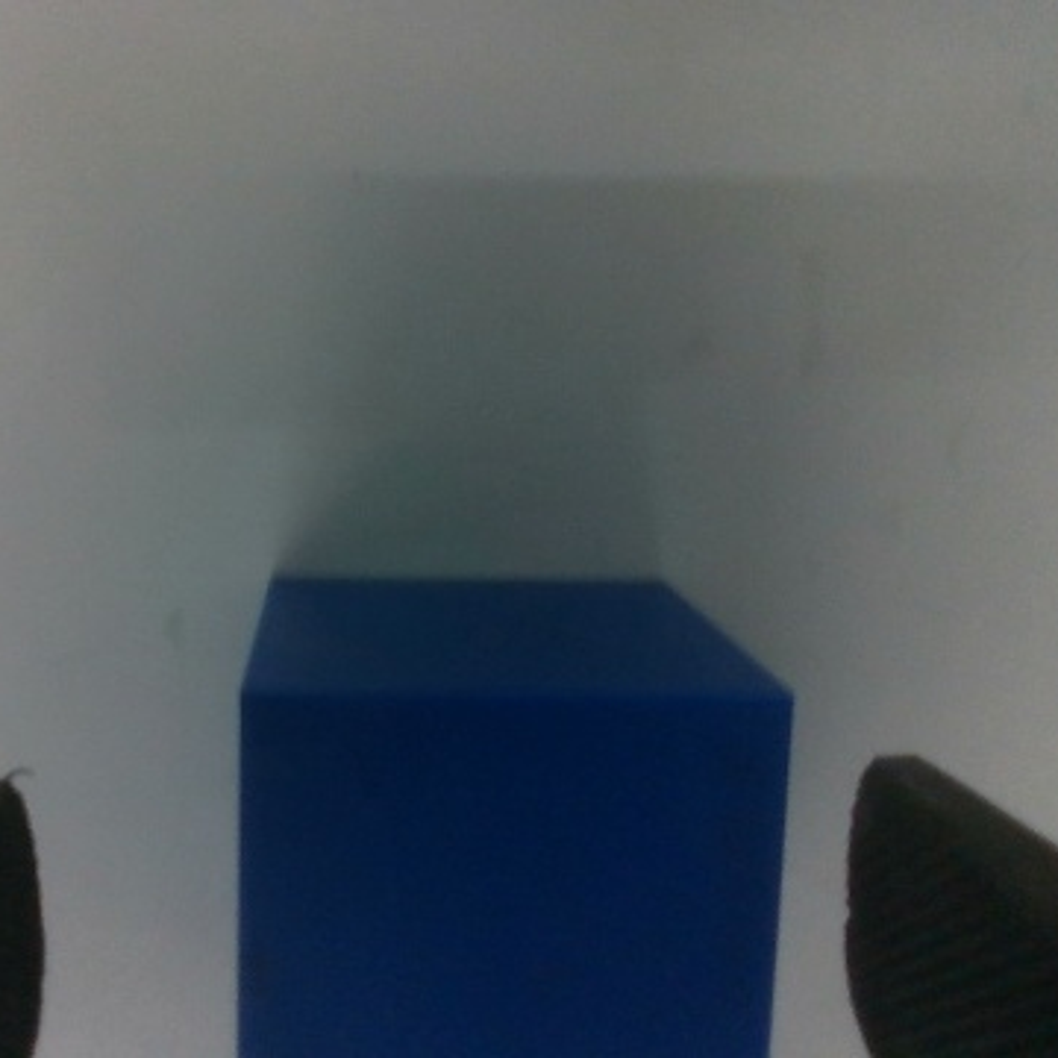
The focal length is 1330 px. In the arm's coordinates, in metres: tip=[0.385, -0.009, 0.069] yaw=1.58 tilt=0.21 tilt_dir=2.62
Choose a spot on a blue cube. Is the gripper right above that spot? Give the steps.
Blue cube: pixel (506, 839)
Going straight down, the gripper lands at: (434, 859)
Gap right in the picture ≈ 0.007 m
Gap up in the picture ≈ 0.002 m
Picture right, in the arm's axes = (cos(yaw), sin(yaw)) = (cos(1.58), sin(1.58)) = (-0.009, 1.000)
Picture up, in the arm's axes = (-sin(yaw), cos(yaw)) = (-1.000, -0.009)
Move = gap right × picture right + gap up × picture up = 0.007 × (-0.009, 1.000) + 0.002 × (-1.000, -0.009) = (-0.002, 0.007) m
Goal = tip + move = (0.385, -0.009) + (-0.002, 0.007) = (0.383, -0.002) m
Length of the move = √((-0.002)² + 0.007²) = 0.007 m
Lined up (within 0.02 m)? 0.007 < 0.02, so yes
